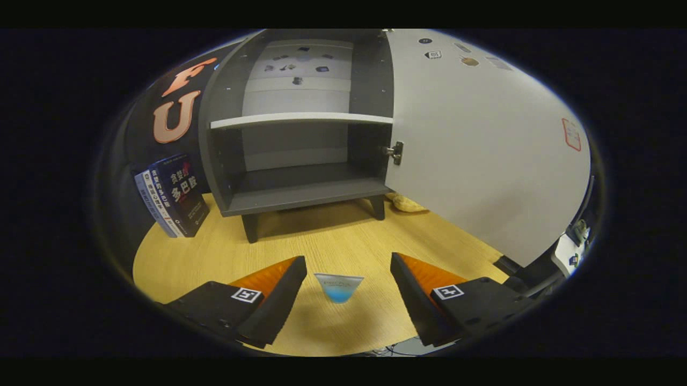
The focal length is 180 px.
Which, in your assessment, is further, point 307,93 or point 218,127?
point 307,93

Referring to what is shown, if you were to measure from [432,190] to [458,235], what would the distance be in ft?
0.67

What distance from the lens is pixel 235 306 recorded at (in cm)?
5.5

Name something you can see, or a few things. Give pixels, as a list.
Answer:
- wooden table [332,235]
- small grey cabinet [301,193]

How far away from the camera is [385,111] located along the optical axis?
15.66 inches

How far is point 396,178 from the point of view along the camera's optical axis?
424mm

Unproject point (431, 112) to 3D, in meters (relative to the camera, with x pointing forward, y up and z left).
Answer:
(0.268, 0.190, -0.157)

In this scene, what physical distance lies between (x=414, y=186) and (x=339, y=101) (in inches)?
17.52

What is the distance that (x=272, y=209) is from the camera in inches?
13.75

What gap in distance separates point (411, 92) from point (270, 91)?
1.431ft

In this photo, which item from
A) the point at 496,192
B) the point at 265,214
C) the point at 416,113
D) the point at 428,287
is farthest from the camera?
the point at 265,214

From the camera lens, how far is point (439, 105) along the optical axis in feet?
0.80

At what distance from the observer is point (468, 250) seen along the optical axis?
1.153 feet

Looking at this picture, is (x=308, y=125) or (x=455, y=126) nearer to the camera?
(x=455, y=126)

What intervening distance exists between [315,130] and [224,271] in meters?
0.56

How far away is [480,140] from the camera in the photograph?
0.20m

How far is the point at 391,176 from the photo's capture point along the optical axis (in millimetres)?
439

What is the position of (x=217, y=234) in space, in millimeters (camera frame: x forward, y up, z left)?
(353, -102, 335)
